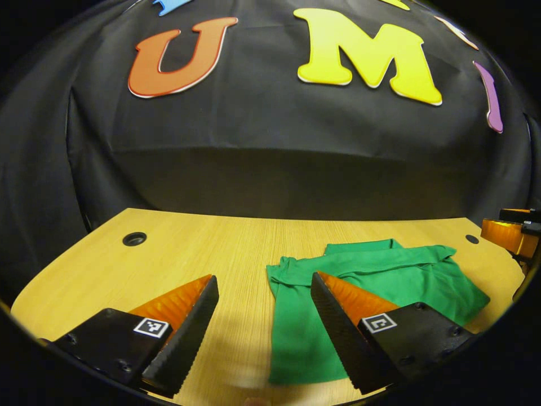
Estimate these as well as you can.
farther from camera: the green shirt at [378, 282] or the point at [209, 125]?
That's the point at [209, 125].
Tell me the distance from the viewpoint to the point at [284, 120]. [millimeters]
Its depth is about 304 mm.
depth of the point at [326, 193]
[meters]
Roughly 0.359 m from the viewpoint.
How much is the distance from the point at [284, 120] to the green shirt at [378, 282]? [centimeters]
It's about 35.3 cm.
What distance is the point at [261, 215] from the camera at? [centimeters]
I'd say 39.5 cm.
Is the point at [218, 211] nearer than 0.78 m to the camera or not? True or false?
True
